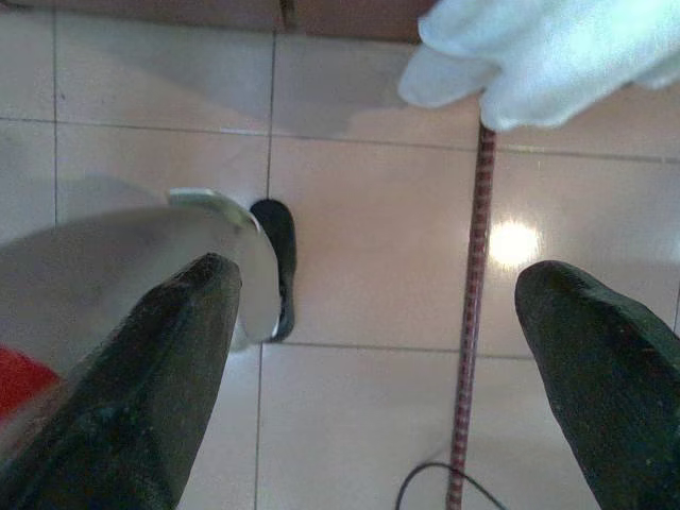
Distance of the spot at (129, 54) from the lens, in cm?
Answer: Estimated at 57.0 cm.
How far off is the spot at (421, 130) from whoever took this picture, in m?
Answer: Approximately 0.598 m.
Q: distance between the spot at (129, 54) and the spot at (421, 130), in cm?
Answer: Best guess: 40.5 cm.
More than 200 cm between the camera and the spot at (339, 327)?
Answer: no
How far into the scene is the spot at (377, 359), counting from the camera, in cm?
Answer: Maybe 64.0 cm.
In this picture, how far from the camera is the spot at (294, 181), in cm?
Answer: Maybe 61.1 cm.
